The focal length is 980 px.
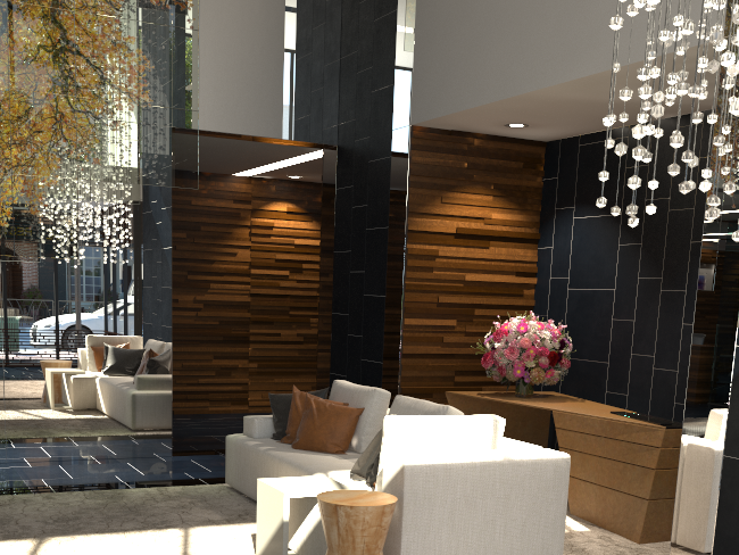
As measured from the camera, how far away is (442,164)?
8253 mm

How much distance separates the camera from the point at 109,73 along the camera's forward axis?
24.7 ft

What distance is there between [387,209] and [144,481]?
2986 millimetres

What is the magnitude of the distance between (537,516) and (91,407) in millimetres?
4573

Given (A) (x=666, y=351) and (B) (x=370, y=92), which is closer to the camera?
(A) (x=666, y=351)

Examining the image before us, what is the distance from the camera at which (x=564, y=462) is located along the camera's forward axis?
17.1ft

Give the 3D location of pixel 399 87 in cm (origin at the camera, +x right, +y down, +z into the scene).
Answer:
(24, -147, 834)

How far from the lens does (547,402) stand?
24.2ft

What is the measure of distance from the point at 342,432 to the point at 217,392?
561 centimetres

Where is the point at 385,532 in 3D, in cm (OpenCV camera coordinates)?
(8, 121, 457)

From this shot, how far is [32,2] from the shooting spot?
730cm

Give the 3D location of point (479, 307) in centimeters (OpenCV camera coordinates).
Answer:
(93, 26, 844)

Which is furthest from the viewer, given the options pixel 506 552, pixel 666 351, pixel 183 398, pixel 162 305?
pixel 183 398

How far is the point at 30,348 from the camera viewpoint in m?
8.10

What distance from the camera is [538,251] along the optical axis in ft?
28.5

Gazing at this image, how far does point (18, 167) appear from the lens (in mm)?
7231

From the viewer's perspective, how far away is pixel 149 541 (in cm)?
556

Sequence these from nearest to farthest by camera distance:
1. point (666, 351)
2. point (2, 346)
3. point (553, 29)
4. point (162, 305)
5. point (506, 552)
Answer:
point (506, 552)
point (553, 29)
point (666, 351)
point (2, 346)
point (162, 305)

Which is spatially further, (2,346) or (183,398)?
(183,398)

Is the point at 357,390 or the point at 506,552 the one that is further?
the point at 357,390

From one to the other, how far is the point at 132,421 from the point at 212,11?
349 cm

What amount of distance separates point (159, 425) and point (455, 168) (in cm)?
333

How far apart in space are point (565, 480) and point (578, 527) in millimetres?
1363
